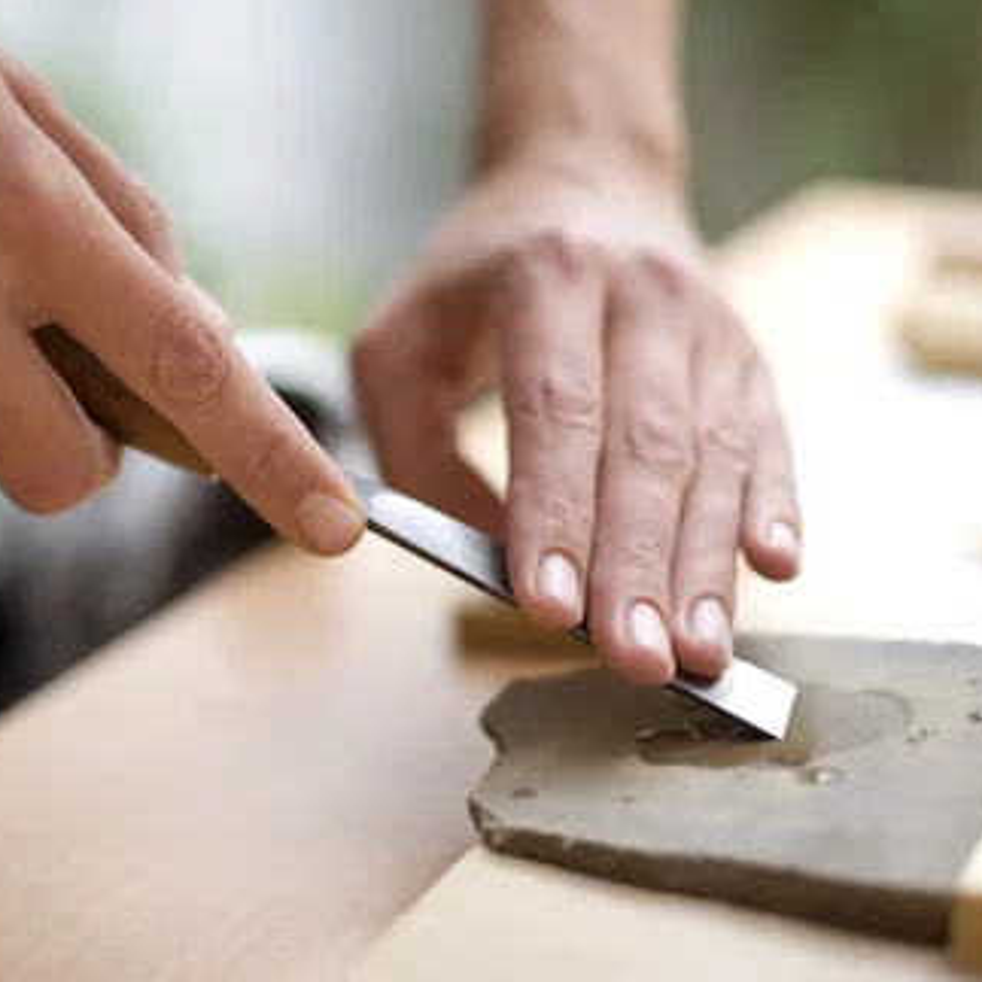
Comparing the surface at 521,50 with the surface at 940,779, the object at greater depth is the surface at 521,50.
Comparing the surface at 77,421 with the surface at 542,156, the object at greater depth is the surface at 542,156.
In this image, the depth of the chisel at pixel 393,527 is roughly 69.4 centimetres.
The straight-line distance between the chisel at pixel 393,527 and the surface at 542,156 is 19.0 centimetres.
